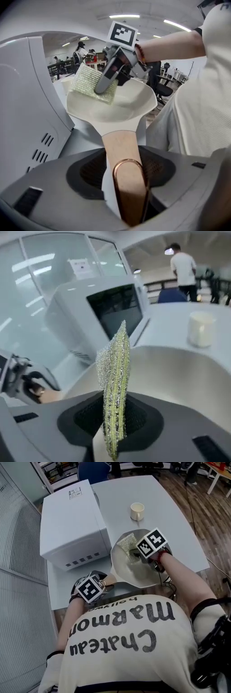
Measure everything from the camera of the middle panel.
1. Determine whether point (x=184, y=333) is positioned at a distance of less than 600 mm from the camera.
yes
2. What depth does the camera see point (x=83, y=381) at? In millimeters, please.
158 mm
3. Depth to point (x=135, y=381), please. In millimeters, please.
177 mm
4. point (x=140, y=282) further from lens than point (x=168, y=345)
yes
